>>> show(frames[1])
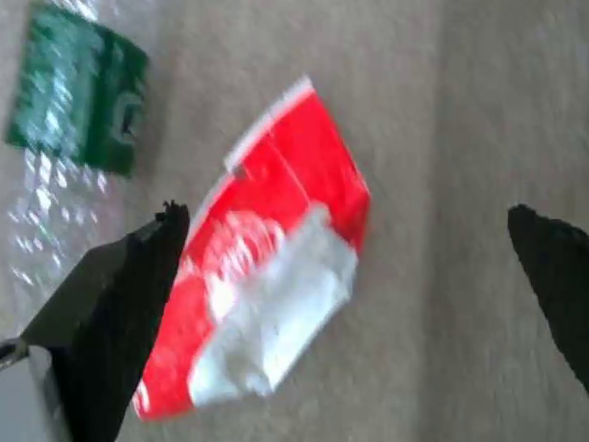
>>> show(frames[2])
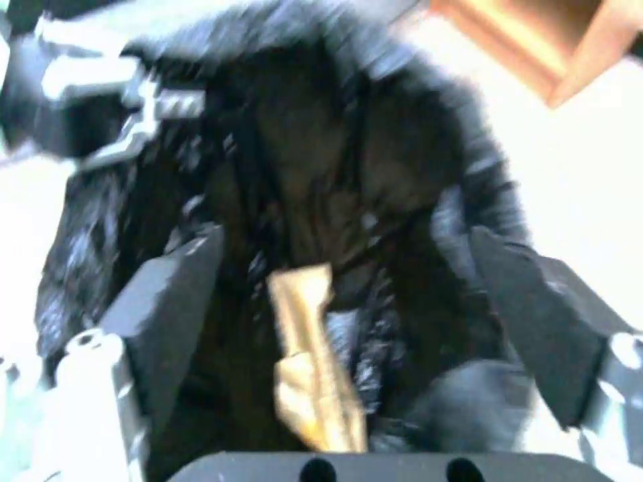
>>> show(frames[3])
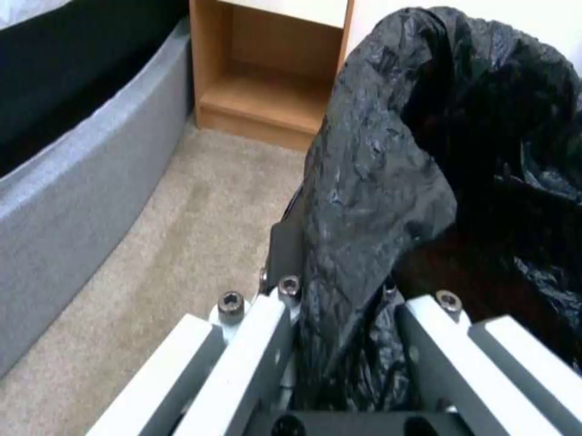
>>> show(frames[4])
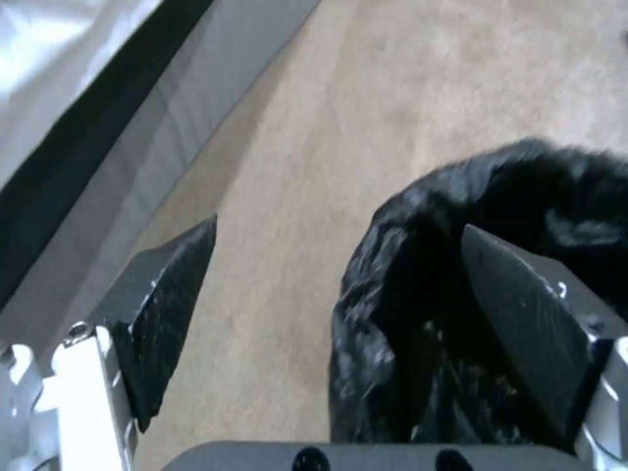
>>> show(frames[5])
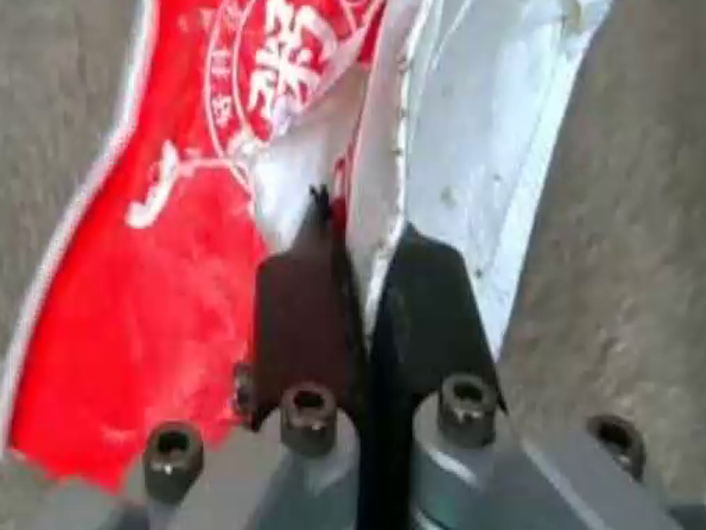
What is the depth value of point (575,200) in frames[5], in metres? The depth is 0.183 metres.
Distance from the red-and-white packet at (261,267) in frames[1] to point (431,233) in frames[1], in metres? Around 0.120 metres.
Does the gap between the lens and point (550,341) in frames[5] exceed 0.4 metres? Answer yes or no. no
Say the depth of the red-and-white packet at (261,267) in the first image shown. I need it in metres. Approximately 0.213 metres.
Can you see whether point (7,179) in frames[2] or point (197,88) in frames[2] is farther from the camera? Point (7,179) in frames[2] sits farther back.
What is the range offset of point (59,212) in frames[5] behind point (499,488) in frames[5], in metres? Around 0.076 metres, I think.
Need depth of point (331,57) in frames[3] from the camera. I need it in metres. It's roughly 1.009 metres from the lens.
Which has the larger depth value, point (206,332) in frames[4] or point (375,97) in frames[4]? Point (375,97) in frames[4] sits farther back.
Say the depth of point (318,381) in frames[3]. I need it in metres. 0.089 metres, roughly.
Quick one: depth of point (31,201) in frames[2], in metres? About 0.632 metres from the camera.
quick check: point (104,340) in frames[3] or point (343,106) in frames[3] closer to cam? It's point (343,106) in frames[3].
